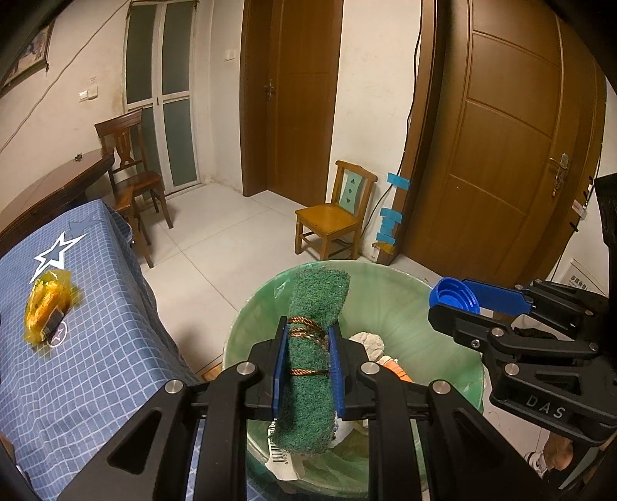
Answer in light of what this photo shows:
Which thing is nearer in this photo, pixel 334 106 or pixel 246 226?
pixel 334 106

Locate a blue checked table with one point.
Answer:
[96, 347]

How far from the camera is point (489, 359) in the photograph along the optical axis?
7.7 centimetres

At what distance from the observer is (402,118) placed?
2.712ft

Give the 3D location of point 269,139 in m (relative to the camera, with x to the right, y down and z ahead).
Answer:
(-0.303, -0.971, 1.672)

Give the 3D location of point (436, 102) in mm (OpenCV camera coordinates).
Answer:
(595, -743, 791)

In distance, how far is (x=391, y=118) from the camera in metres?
0.860

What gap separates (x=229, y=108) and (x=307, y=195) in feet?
3.177

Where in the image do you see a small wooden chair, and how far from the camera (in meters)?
(332, 216), 1.172 meters

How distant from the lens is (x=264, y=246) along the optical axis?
1391mm

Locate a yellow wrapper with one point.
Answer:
(48,308)

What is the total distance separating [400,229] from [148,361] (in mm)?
1198

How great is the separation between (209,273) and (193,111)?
1543mm

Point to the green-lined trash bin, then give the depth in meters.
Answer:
(405, 297), 0.255 meters

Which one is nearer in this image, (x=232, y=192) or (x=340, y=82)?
(x=340, y=82)

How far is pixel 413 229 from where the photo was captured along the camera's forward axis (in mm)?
1259

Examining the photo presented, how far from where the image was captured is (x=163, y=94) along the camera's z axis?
133.9 centimetres

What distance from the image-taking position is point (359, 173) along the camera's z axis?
107.4 cm

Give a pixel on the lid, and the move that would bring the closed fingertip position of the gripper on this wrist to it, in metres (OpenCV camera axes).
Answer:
[455, 295], offset (0.101, -0.012, 0.009)

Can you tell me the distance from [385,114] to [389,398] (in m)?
1.118

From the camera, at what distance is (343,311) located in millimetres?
288

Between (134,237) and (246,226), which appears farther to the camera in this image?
(246,226)
